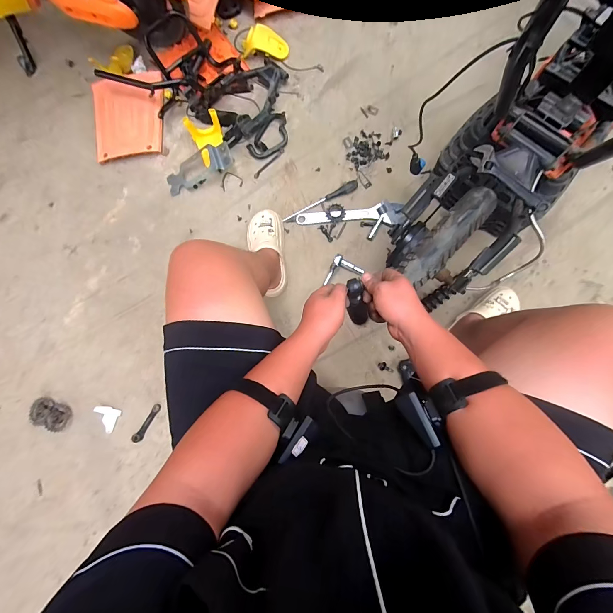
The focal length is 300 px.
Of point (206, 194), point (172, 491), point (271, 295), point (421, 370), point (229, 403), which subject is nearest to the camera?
point (172, 491)

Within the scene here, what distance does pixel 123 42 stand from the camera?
1.16 m

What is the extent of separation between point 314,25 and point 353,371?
4.035 feet

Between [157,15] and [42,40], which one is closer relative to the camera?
[157,15]

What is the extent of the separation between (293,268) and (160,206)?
524 millimetres

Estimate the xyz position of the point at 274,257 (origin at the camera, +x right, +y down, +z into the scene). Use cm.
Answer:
(-9.2, -14.1, 86.4)

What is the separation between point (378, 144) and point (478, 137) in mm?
337

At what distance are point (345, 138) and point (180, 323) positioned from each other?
897 mm

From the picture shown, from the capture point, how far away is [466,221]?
21.54 inches

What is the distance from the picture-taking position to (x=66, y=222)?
3.482 feet

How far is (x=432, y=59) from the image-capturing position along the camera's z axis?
1.02 metres

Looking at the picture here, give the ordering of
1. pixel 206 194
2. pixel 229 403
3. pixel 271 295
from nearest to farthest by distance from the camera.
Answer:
1. pixel 229 403
2. pixel 271 295
3. pixel 206 194

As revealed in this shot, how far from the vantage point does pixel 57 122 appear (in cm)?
113.2

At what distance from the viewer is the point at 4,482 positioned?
3.101 ft

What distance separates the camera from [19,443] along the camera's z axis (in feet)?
3.11

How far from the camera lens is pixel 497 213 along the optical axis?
2.805 feet

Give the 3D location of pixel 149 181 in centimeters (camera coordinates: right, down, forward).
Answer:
(-56.3, -44.7, 106.9)

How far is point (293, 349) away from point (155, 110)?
114.1 cm

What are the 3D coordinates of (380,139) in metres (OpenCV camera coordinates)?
(0.247, -0.561, 1.001)

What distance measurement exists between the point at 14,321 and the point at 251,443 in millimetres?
1127

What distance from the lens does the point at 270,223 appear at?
926 mm

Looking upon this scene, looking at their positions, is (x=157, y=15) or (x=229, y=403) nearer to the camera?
(x=229, y=403)

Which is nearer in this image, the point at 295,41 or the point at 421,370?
the point at 421,370
